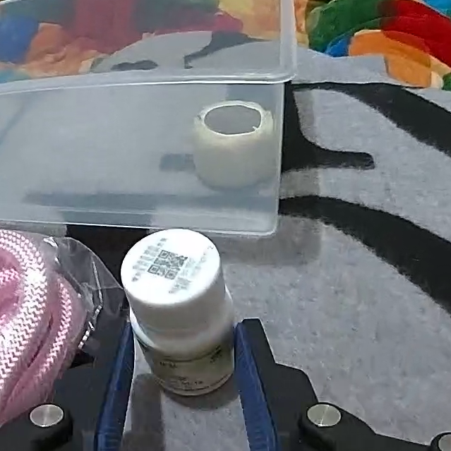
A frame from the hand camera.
Order the white pill bottle and the tape roll by distance to the camera: which is closest?

the white pill bottle

How wide is the tape roll, for grasping purposes?

1.1 in

